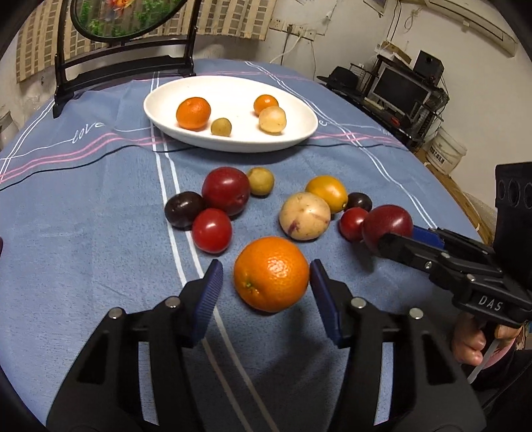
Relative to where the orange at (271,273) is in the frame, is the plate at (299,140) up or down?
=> up
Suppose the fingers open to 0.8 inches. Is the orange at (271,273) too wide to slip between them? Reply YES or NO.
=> YES
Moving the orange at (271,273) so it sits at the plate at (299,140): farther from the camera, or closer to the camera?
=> farther
